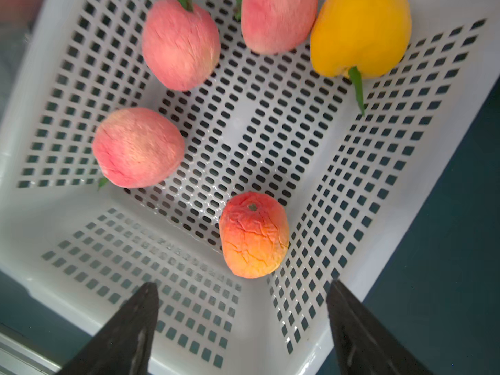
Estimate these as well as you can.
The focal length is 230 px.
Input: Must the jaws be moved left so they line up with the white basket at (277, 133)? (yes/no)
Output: no
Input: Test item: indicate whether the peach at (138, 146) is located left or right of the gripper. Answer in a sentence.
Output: Aligning the TCP with the peach at (138, 146) requires a shift to the left.
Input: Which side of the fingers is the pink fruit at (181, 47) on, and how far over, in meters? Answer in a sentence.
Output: With respect to the gripper tips, the lateral displacement of the pink fruit at (181, 47) is 0.047 m to the left.
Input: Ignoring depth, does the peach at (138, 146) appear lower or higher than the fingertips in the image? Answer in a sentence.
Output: In the image, the peach at (138, 146) appears higher than the fingertips.
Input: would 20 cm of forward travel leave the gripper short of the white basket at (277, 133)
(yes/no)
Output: no
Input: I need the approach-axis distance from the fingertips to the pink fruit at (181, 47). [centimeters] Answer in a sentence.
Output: In the pointing direction, the distance still to close between the jaws and the pink fruit at (181, 47) is 13.8 cm.
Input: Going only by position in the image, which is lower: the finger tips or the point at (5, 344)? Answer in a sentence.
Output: The point at (5, 344) is lower in the image.
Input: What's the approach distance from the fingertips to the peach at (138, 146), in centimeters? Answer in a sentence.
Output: Looking down the gripper's axis, the fingertips are behind the peach at (138, 146) by 11.2 cm.
